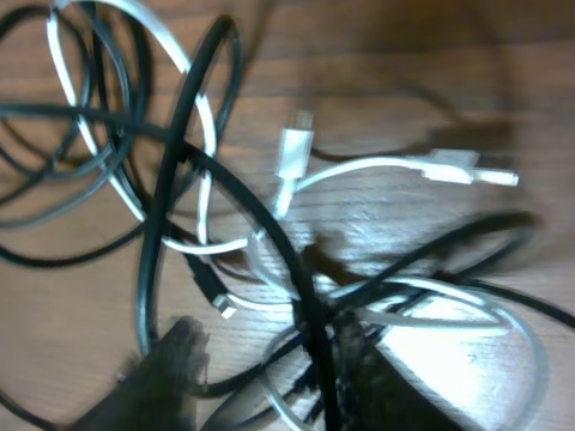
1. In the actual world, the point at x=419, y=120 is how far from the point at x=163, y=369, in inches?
4.6
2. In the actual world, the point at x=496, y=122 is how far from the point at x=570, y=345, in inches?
3.5
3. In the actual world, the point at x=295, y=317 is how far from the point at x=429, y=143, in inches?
3.8
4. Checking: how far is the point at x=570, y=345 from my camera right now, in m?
0.153
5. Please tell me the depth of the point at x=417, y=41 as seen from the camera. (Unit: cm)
13.3
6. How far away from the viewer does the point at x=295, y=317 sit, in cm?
18.4
